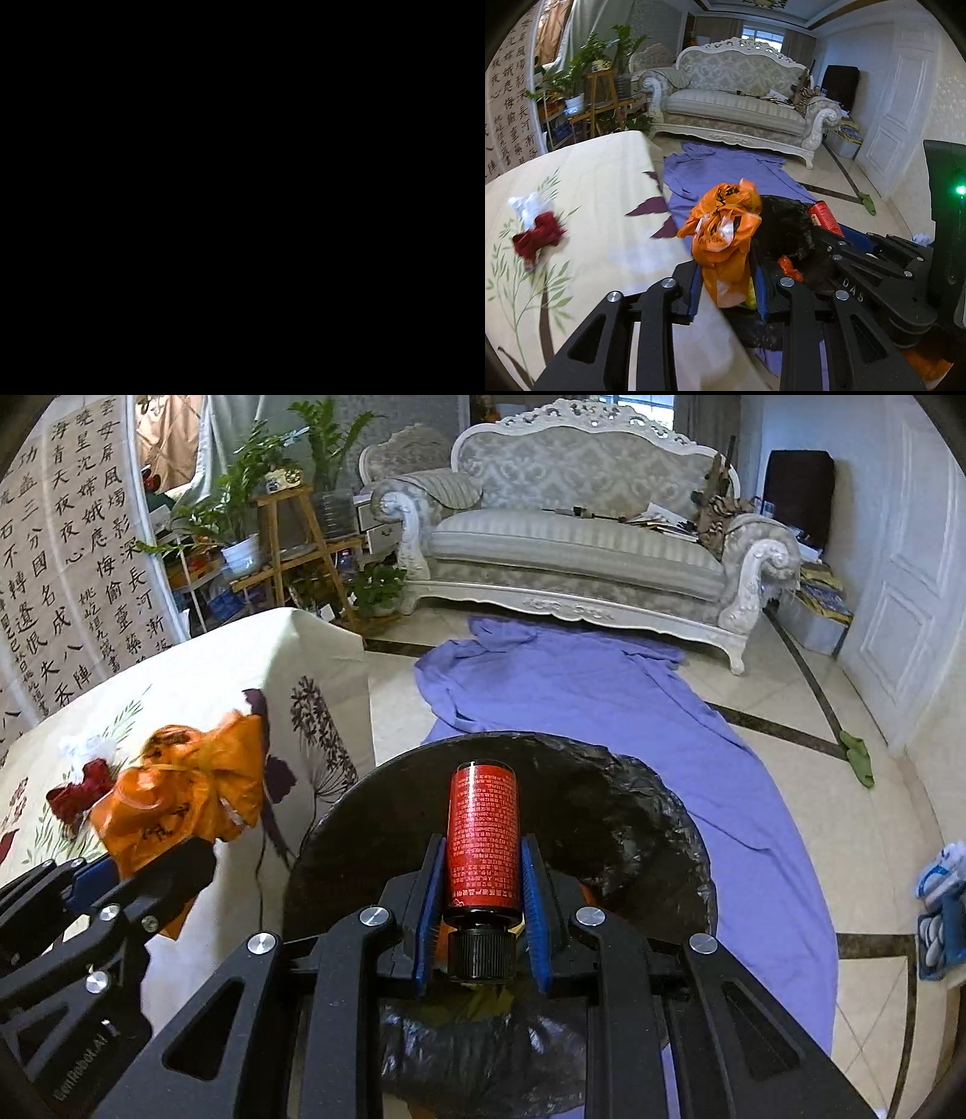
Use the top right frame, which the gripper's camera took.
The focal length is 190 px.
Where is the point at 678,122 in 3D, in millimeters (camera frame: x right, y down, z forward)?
(-447, -726, 1514)

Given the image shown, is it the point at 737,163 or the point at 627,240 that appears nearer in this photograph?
the point at 627,240

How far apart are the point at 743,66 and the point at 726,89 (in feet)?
1.144

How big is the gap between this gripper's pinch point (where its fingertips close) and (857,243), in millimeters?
123

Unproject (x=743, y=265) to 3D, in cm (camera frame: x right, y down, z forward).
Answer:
(0.9, 3.5, 10.0)

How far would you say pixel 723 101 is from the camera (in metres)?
1.375

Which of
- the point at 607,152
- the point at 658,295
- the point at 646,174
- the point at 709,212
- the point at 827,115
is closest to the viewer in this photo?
the point at 658,295

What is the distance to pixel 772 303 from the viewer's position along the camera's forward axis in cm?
6.8

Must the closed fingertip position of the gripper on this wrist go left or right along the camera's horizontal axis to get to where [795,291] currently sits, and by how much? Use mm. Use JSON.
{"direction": "right", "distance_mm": 29}

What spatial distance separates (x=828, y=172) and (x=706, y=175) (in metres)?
1.285

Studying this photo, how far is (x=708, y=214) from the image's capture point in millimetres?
106

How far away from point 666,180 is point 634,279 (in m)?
1.146

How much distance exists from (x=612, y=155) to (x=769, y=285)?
0.303m

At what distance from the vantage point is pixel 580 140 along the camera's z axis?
3.801ft

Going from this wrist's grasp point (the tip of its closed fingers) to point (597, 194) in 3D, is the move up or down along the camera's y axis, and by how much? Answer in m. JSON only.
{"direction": "up", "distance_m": 0.046}

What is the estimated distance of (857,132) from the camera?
2088 millimetres

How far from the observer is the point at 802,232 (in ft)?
1.147

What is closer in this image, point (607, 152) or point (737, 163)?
point (607, 152)

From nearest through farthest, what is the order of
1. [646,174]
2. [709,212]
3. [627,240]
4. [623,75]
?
1. [709,212]
2. [627,240]
3. [646,174]
4. [623,75]

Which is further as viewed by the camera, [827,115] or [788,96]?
[788,96]

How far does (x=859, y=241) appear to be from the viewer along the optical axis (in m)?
0.139

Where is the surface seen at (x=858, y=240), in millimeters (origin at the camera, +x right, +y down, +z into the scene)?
(124, 36, 141)

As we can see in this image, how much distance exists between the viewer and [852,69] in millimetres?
1945

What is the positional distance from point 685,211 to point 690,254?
0.899 metres

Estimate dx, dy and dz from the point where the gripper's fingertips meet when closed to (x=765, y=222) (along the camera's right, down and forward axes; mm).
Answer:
(75, 5, 229)

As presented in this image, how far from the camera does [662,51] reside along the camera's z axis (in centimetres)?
261.1

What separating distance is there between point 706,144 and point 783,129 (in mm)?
696
